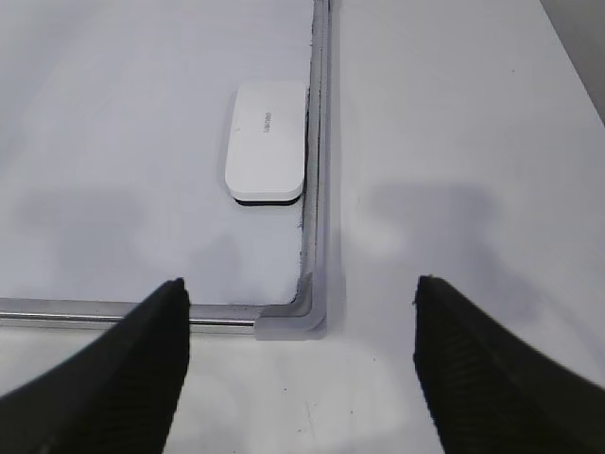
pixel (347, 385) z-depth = 289 millimetres
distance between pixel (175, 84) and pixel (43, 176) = 150 millimetres
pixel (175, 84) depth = 462 millimetres
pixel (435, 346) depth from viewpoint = 103 millimetres
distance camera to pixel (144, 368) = 91 millimetres
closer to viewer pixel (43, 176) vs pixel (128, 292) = pixel (128, 292)
